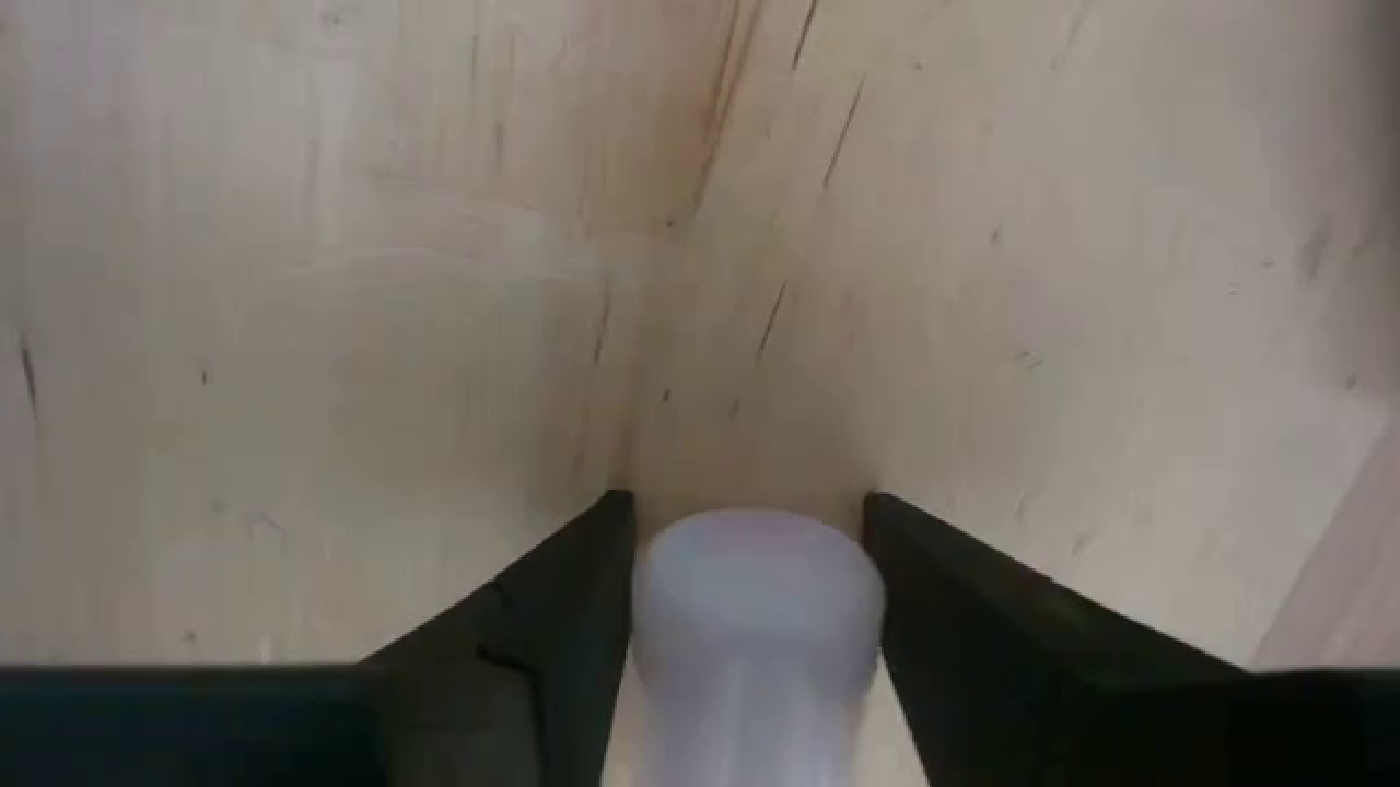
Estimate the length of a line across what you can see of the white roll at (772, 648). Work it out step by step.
Real span: about 3.0 cm
Edges: (633, 648), (878, 648)
Span in pixels = 878 - 633 = 245 px
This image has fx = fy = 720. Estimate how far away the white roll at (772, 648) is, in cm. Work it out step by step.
Distance from the camera = focal length * real span / span in pixels = 720 * 3.0 / 245 = 8.8 cm
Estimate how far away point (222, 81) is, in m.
0.08
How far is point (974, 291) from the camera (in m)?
0.09
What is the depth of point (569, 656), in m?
0.07
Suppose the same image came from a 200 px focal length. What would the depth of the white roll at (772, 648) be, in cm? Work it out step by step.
Distance from the camera = focal length * real span / span in pixels = 200 * 3.0 / 245 = 2.4 cm
